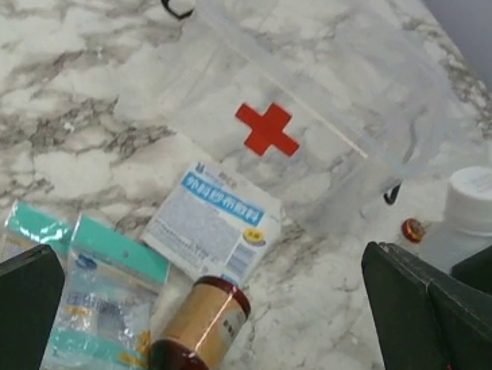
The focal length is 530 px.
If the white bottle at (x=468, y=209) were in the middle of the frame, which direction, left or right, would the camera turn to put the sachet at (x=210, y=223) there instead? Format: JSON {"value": "left"}
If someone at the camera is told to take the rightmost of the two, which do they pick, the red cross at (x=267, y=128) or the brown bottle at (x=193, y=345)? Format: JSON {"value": "the red cross"}
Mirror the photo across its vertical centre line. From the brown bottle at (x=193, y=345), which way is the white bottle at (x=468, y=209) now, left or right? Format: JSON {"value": "left"}
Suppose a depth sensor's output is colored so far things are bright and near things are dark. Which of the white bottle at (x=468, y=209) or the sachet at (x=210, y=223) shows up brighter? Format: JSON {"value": "the sachet"}
